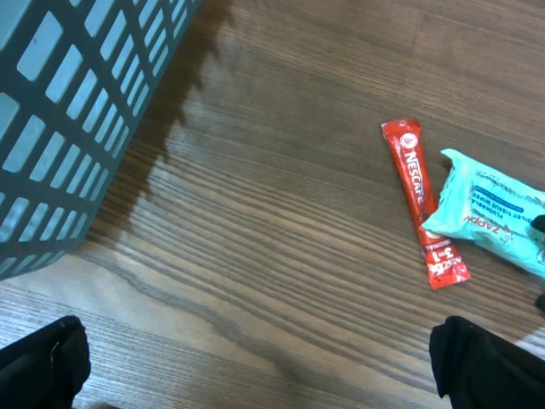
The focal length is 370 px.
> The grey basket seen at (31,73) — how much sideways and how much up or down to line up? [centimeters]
You'd go 9.5 centimetres left and 5.5 centimetres up.
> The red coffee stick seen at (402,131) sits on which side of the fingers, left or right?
right
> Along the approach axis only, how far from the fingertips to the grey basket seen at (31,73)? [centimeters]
Approx. 8.6 centimetres.
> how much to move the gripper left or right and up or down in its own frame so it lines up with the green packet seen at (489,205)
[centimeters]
The gripper should go 18.8 centimetres right and 6.3 centimetres down.
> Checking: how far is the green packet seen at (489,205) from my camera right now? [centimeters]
About 30.7 centimetres from the camera.
